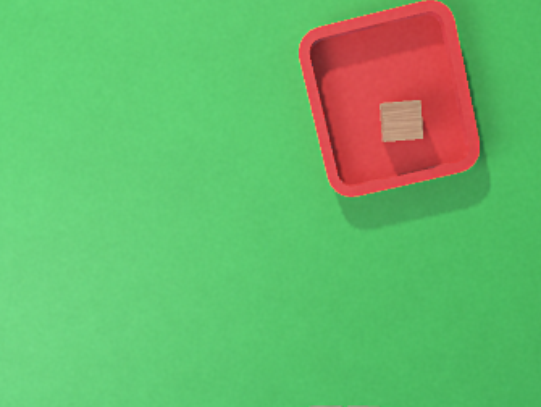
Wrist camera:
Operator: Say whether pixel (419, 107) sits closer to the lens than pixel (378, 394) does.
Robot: yes
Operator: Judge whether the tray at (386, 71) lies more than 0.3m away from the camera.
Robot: yes
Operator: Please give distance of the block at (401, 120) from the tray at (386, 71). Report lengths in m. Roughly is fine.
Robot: Roughly 0.04m.
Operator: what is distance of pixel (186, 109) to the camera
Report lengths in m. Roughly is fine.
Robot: It's about 0.41m away.
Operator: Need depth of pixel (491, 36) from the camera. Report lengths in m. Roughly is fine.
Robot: 0.37m or so.
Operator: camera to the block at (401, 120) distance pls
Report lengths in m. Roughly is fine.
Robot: 0.36m from the camera.
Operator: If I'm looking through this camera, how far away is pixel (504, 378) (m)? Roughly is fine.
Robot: 0.41m or so.
